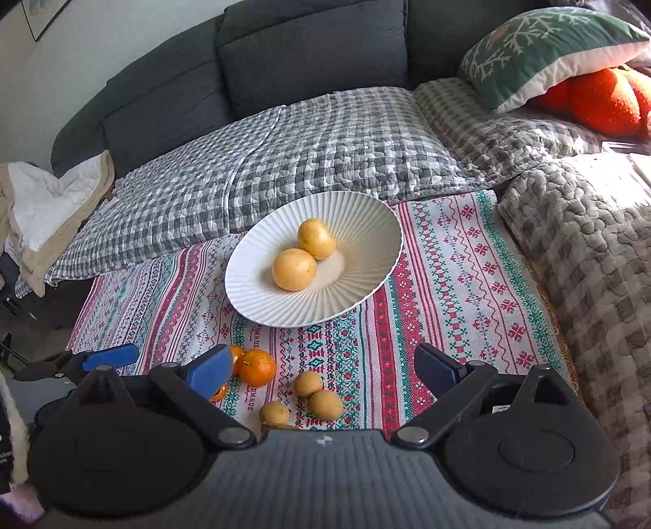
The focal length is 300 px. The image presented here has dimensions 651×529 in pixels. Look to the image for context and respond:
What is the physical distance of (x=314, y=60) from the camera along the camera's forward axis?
2.193ft

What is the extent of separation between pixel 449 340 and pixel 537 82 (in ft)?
1.323

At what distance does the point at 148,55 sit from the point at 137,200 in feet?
2.379

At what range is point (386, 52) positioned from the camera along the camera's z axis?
2.053 ft

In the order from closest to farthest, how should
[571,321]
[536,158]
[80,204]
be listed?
[571,321] < [536,158] < [80,204]

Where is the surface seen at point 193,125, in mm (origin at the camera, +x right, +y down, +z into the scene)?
(-426, -496, 839)

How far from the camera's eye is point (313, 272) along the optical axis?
33.2cm

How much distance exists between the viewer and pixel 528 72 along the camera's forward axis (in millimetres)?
288

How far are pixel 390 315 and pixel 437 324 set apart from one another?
0.046 metres

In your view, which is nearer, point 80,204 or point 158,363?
point 158,363

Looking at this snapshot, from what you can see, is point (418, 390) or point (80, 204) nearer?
point (418, 390)

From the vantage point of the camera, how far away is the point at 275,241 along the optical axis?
39.3 cm

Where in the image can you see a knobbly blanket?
(590, 244)

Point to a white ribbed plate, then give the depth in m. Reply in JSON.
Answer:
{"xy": [366, 228], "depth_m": 0.352}

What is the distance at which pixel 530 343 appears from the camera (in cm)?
21.7

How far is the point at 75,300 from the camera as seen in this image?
60.2 centimetres

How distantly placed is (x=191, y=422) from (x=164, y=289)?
0.432 m

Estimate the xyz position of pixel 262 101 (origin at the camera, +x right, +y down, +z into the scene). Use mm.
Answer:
(-180, -519, 777)

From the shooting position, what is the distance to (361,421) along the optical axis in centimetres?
22.9
